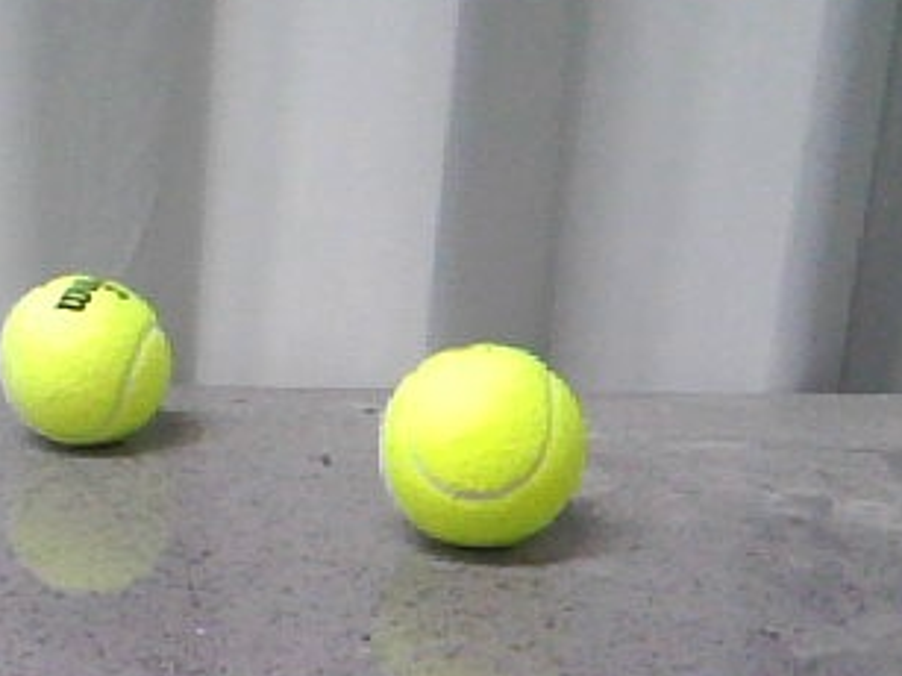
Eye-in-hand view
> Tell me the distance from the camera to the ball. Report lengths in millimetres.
roughly 456 millimetres
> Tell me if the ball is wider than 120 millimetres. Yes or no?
no
